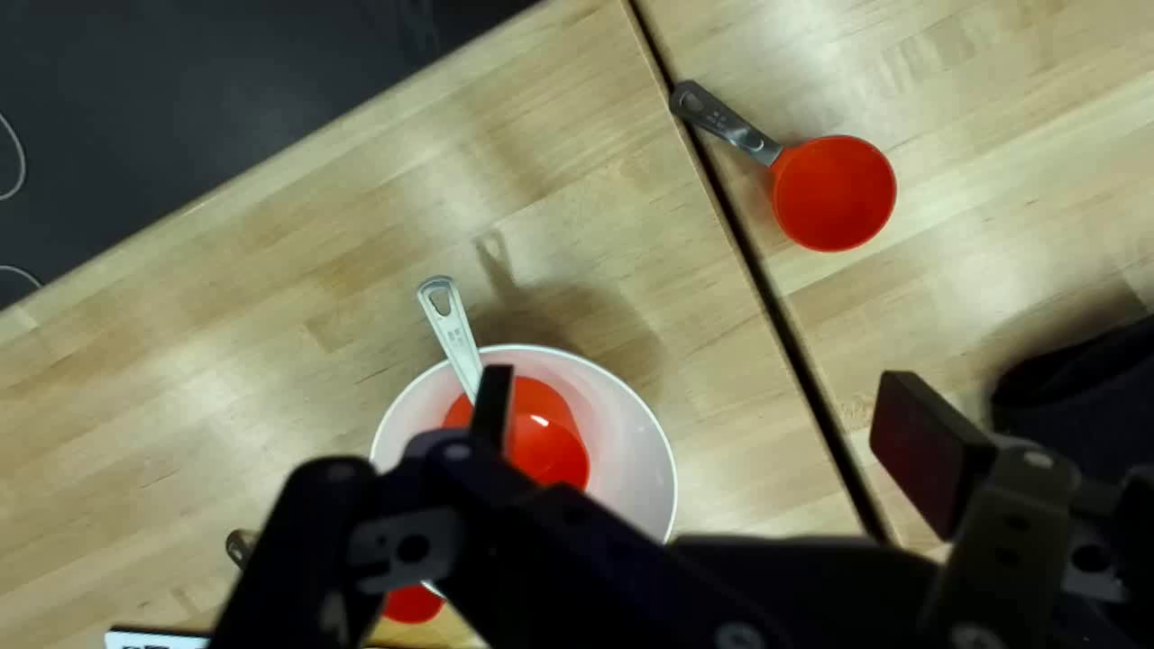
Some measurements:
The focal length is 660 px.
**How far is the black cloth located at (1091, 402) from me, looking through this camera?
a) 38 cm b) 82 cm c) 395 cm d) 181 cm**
a) 38 cm

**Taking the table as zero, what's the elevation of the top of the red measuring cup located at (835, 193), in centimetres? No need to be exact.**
4 cm

